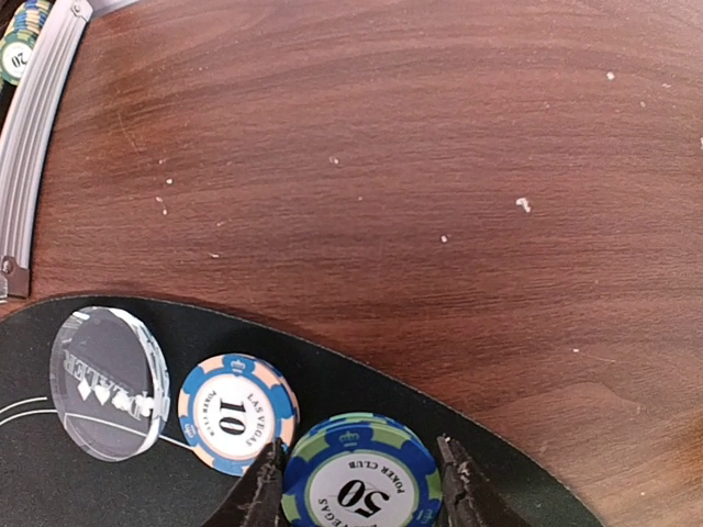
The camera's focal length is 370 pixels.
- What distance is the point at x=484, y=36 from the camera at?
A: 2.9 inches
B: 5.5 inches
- B: 5.5 inches
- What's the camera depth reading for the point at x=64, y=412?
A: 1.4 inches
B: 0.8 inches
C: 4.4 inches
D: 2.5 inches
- C: 4.4 inches
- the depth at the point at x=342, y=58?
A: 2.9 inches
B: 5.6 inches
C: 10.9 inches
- B: 5.6 inches
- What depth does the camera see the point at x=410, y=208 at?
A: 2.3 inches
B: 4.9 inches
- B: 4.9 inches
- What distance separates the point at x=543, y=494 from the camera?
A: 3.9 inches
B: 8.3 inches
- A: 3.9 inches
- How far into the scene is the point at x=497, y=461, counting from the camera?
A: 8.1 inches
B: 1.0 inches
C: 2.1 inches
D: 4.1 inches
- D: 4.1 inches
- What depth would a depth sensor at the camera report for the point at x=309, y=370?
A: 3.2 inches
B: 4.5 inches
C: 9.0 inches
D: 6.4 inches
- B: 4.5 inches
